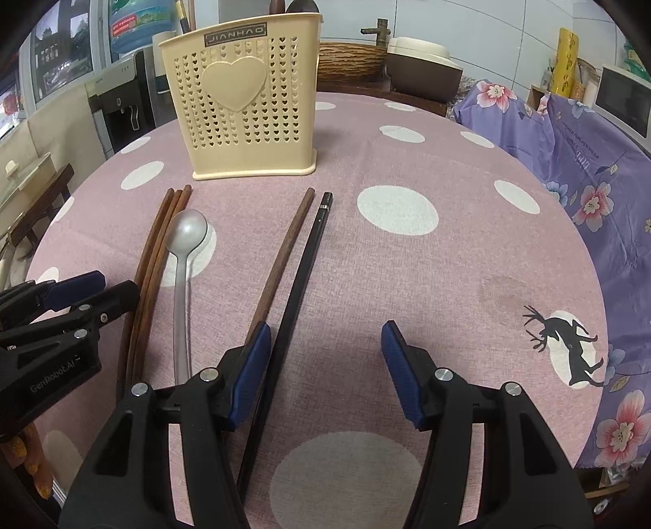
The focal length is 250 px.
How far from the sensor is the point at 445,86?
51.8 cm

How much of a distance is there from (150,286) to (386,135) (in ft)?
1.103

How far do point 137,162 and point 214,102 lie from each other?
227mm

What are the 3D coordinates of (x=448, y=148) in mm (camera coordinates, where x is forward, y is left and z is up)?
(310, -182, 169)

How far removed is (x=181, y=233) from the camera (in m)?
0.159

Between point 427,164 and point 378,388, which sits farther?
point 427,164

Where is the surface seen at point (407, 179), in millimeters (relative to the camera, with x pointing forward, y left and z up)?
(235, -83, 84)

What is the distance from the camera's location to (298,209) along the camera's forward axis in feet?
0.628

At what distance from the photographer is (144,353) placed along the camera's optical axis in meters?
0.111

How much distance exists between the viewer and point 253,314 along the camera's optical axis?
0.441ft

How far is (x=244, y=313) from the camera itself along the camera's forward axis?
5.30 inches

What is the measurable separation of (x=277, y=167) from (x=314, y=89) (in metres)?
0.084

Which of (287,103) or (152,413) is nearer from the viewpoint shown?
(152,413)

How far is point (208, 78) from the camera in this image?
0.486ft

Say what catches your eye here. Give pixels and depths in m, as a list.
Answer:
- black chopstick (301, 277): 0.150 m

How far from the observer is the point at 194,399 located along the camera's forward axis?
0.201 ft

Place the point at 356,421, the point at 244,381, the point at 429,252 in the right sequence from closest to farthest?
the point at 244,381
the point at 356,421
the point at 429,252

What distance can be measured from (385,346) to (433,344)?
33mm
